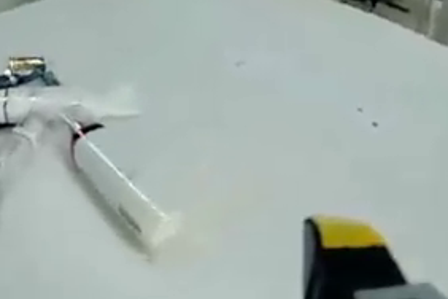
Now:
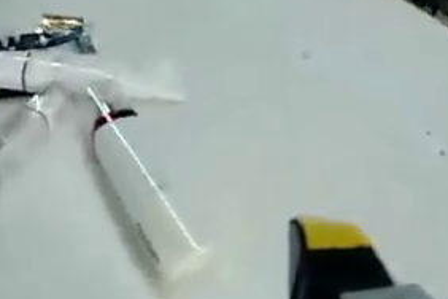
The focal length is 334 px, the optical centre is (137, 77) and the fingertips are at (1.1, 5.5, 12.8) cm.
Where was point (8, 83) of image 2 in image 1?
out of view
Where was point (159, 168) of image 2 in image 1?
[127, 163]
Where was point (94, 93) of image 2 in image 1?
[67, 116]
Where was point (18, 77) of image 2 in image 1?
[0, 111]
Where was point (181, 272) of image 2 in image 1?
[160, 240]
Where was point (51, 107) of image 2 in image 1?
[33, 132]
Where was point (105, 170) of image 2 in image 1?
[86, 175]
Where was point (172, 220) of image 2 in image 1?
[145, 199]
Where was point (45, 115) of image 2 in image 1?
[29, 138]
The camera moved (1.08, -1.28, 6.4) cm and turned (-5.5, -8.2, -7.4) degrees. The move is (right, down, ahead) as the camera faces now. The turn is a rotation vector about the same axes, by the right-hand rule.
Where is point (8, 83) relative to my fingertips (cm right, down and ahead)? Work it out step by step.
Same point in image 1: out of view, so can't triangulate
Depth by eye ≈ 30.2 cm
Right of the camera ≈ -12.3 cm
Down from the camera ≈ 0.6 cm
Offset = (right, down, depth) − fingertips = (-12.3, 0.6, 30.2) − (1.1, 5.5, 12.8) = (-13.4, -4.9, 17.4) cm
Would the fingertips close on that exact spot? no
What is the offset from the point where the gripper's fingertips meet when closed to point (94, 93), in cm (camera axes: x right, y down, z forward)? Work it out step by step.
Same point in image 1: (67, 116)
Lens distortion: too large to triangulate
Depth by eye ≈ 28.0 cm
Right of the camera = (x − centre x) × depth ÷ focal length = (94 − 137) × 28.0 ÷ 334 = -3.6 cm
Down from the camera = (y − centre y) × depth ÷ focal length = (93 − 77) × 28.0 ÷ 334 = 1.3 cm
Offset = (right, down, depth) − fingertips = (-3.6, 1.3, 28.0) − (1.1, 5.5, 12.8) = (-4.7, -4.2, 15.2) cm
Would the fingertips close on that exact spot? no
